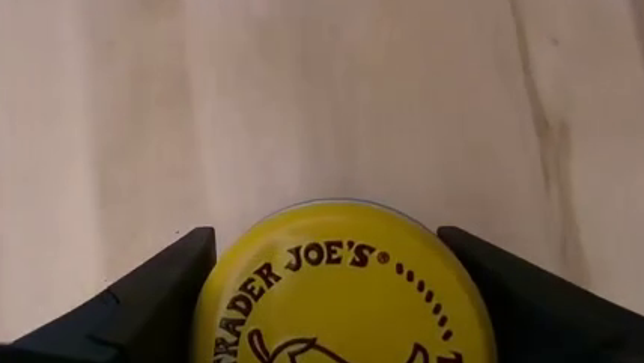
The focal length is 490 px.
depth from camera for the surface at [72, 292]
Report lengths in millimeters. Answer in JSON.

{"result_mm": 198}

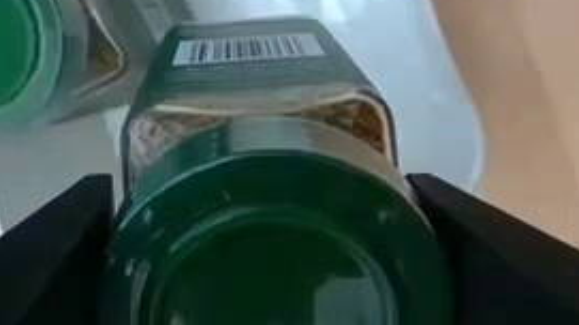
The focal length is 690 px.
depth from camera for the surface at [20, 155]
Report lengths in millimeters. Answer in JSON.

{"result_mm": 212}

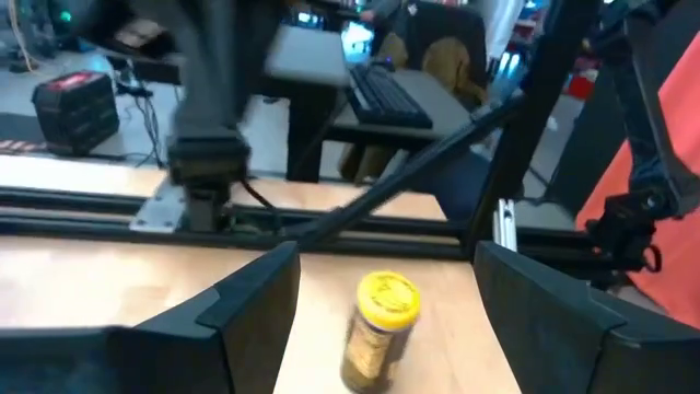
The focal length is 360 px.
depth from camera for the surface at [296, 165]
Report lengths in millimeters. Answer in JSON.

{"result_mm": 745}

